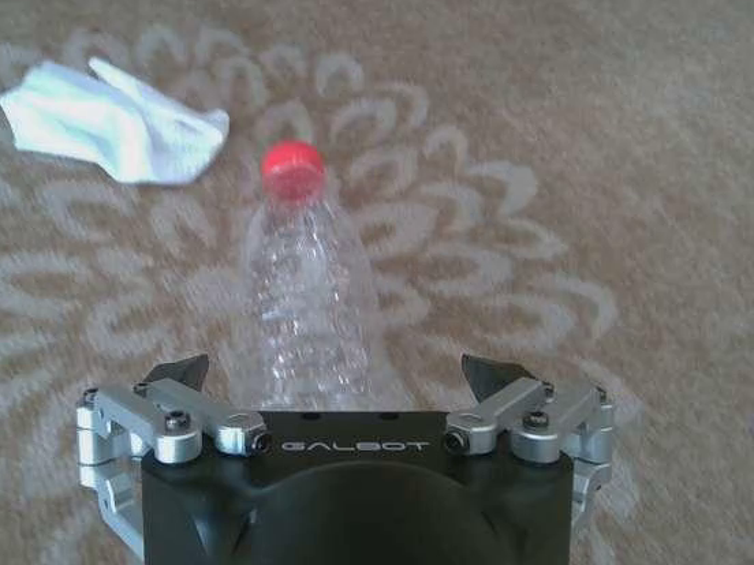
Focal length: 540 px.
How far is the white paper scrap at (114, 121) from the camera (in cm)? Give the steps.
True span ≈ 11.4 cm
Edges: (12, 88), (216, 154)
Span in the image = √((216 − 12)² + (154 − 88)²) = 214 px
Distance from the camera = focal length × true span / span in the image = 540 × 11.4 / 214 = 28.8 cm
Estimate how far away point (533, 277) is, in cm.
30.8
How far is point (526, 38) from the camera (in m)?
0.462
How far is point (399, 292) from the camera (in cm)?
28.5
